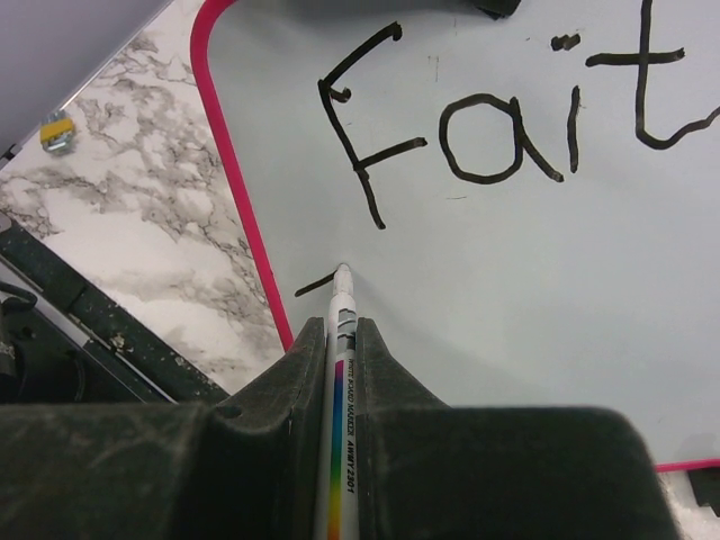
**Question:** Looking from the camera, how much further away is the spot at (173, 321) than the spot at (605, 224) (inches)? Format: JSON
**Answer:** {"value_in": 7}

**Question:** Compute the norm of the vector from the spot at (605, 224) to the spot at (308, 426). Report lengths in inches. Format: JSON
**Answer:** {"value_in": 6}

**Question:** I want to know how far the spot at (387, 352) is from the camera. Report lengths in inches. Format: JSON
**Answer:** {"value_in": 4}

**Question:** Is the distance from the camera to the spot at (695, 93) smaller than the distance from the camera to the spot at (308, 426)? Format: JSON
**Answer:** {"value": false}

